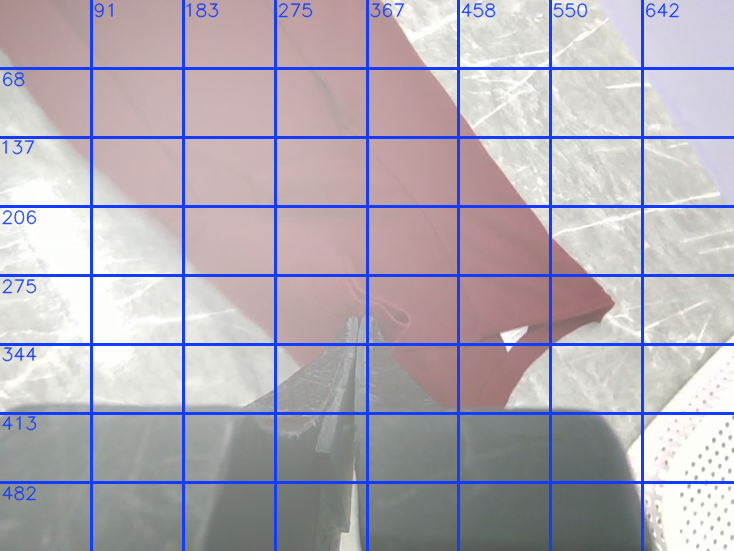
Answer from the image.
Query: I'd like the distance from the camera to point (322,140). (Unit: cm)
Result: 41 centimetres.
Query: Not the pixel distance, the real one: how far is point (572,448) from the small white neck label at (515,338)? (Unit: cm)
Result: 39 centimetres.
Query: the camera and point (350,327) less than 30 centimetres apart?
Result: Yes.
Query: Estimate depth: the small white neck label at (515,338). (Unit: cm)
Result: 41 centimetres.
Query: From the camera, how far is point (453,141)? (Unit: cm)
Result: 44 centimetres.
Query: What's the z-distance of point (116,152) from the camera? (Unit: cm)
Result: 37 centimetres.
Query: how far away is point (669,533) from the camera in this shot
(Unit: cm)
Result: 41 centimetres.
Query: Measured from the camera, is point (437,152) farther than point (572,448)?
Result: Yes.
